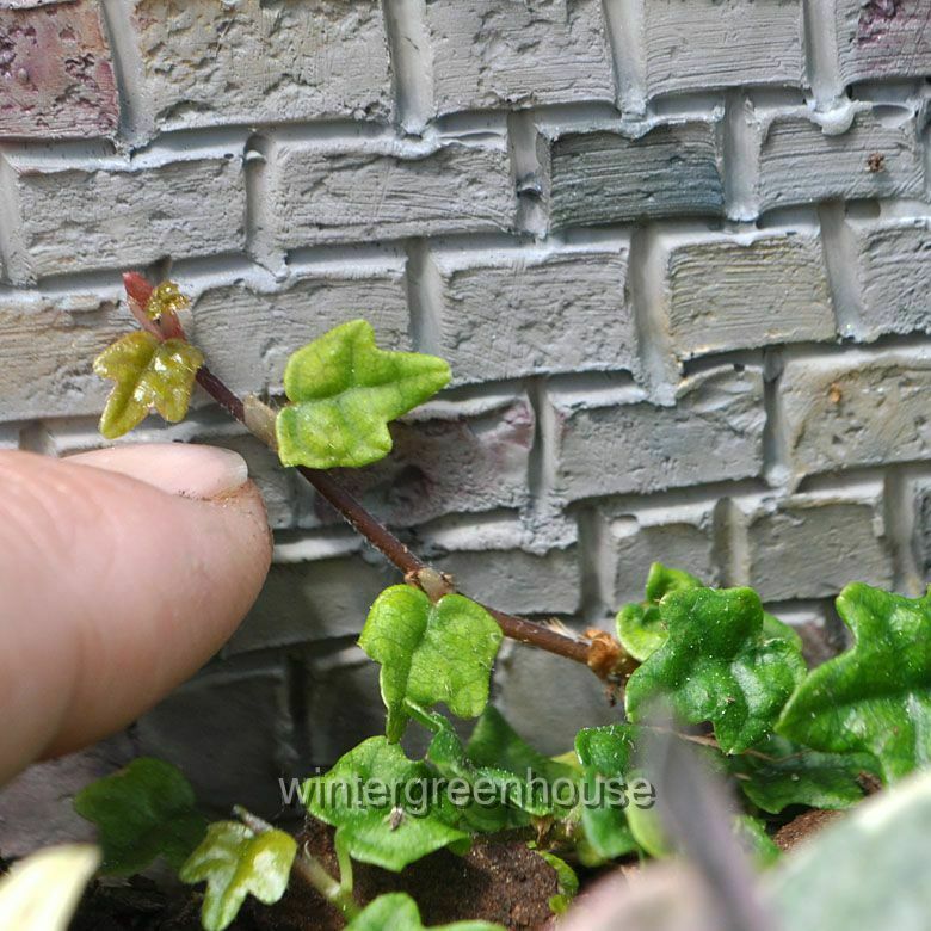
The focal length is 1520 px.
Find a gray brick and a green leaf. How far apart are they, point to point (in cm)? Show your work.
Gray brick: at (387, 191), depth ≈ 11.1 cm
Green leaf: at (652, 622), depth ≈ 10.9 cm
Offset across the image ≈ 3.7 cm
Depth offset = 11.1 - 10.9 = 0.2 cm
Distance = √(offset across the image² + depth offset²) = √(3.7² + 0.2²) = 3.7 cm
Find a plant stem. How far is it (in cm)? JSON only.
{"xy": [405, 553], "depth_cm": 11.3}
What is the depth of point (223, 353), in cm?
11.3
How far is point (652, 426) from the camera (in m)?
0.12
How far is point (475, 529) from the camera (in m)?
0.12
